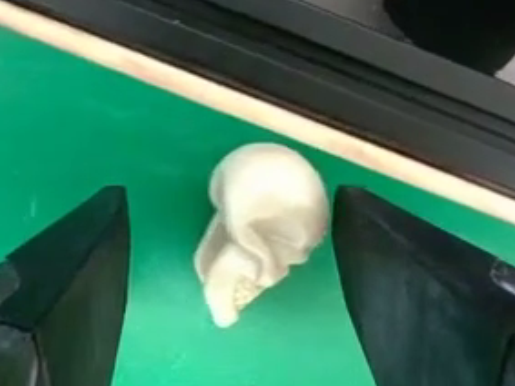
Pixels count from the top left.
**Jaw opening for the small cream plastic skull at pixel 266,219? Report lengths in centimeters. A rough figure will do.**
3 centimeters

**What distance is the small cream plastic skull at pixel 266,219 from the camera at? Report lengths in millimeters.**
98 millimeters

